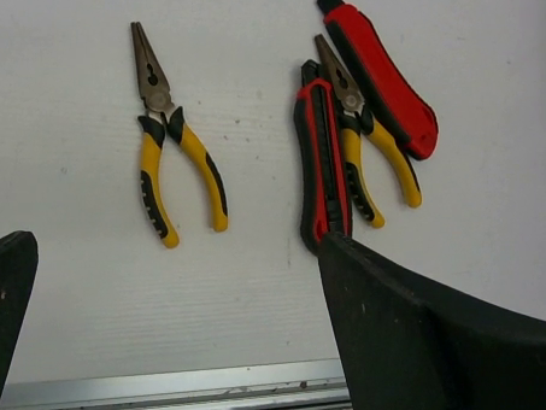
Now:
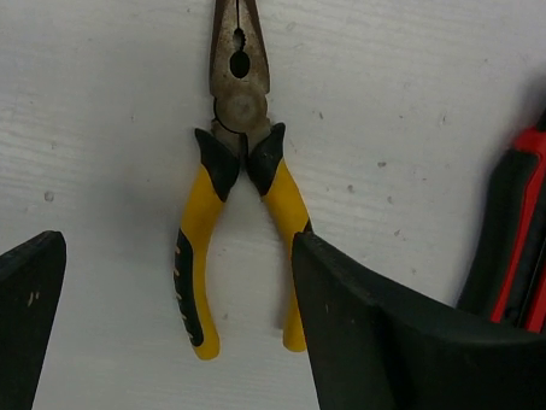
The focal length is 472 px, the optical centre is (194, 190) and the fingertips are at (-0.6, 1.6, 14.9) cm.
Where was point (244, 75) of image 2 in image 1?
[156, 84]
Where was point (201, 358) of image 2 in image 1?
[168, 247]
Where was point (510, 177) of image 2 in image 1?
[299, 114]
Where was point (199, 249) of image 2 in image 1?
[153, 175]
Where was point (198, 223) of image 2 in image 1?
[150, 161]
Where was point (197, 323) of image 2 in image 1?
[162, 221]
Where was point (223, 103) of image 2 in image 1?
[149, 99]
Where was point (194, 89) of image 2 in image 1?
[132, 98]
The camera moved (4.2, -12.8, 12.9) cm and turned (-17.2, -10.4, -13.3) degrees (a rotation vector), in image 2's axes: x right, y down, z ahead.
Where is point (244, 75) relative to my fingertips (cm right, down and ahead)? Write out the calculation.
Same point in image 1: (156, 84)
Lens distortion: small
Corrected for the turn = (156, 84) rotated by (17.2, 10.4, 13.3) degrees = (289, -78)
Disparity in y = -78 - 75 = -153 px
Pixels from centre = -78 - 190 = -268 px
Depth = (focal length · move down - pixels from centre · move ahead) / disparity = (472 · (-12.8) - (-268) · 12.9) / (-153) = (-6041.6 - (-3457.2)) / (-153) = -2584.4 / (-153) = 16.9 cm
Right of the camera = (x - centre x) · depth / focal length = (244 - 194) · 16.9 / 472 = 1.8 cm
Down from the camera = (y - centre y) · depth / focal length = (75 - 190) · 16.9 / 472 = -4.1 cm
From the fingertips = (right, down, depth) - fingertips = (1.8, -4.1, 16.9) - (-0.6, 1.6, 14.9) = (2.4, -5.7, 2.0) cm
Between the fingers? no
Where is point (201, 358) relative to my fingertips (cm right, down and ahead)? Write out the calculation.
Same point in image 1: (168, 247)
Lens distortion: small
Corrected for the turn = (168, 247) rotated by (17.2, 10.4, 13.3) degrees = (258, 107)
Disparity in y = 107 - 358 = -251 px
Pixels from centre = 107 - 190 = -83 px
Depth = (focal length · move down - pixels from centre · move ahead) / disparity = (472 · (-12.8) - (-83) · 12.9) / (-251) = (-6041.6 - (-1070.7)) / (-251) = -4970.9 / (-251) = 19.8 cm
Right of the camera = (x - centre x) · depth / focal length = (201 - 194) · 19.8 / 472 = 0.3 cm
Down from the camera = (y - centre y) · depth / focal length = (358 - 190) · 19.8 / 472 = 7.0 cm
From the fingertips = (right, down, depth) - fingertips = (0.3, 7.0, 19.8) - (-0.6, 1.6, 14.9) = (0.9, 5.4, 4.9) cm
Between the fingers? no
